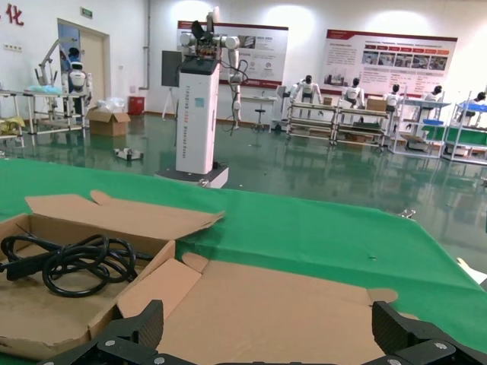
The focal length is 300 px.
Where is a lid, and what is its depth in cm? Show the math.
Location: (168, 224)
Opposite edges: (28, 204), (203, 228)
Size in the image = √((203 − 28)² + (228 − 204)²) = 177 px
Actual size ≈ 29.9 cm
Distance = focal length × actual size / size in the image = 300 × 29.9 / 177 = 50.7 cm
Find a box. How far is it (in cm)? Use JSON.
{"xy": [105, 123], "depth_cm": 504.3}
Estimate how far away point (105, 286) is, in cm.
39.1
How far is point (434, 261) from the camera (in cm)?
54.8
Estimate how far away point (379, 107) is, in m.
5.776
